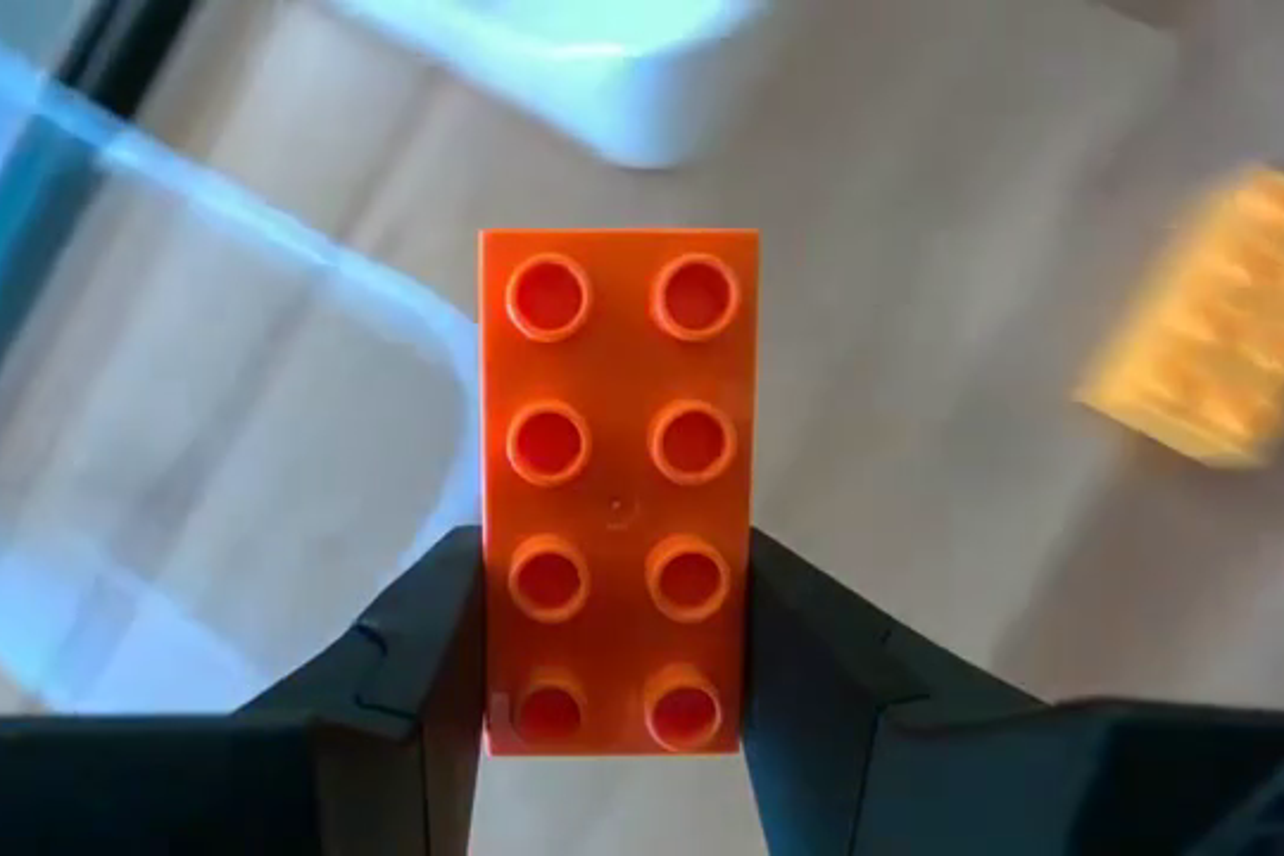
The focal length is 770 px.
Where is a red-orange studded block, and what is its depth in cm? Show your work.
Position in the image: (617, 310)
Opposite edges: (619, 231), (619, 752)
Size in the image = 752 - 231 = 521 px
Actual size ~ 6.1 cm
Depth = focal length * actual size / size in the image = 770 * 6.1 / 521 = 9.0 cm
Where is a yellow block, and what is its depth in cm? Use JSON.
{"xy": [1187, 379], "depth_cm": 18.2}
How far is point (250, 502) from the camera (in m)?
0.244
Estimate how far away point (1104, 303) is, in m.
0.200
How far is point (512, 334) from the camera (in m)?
0.088
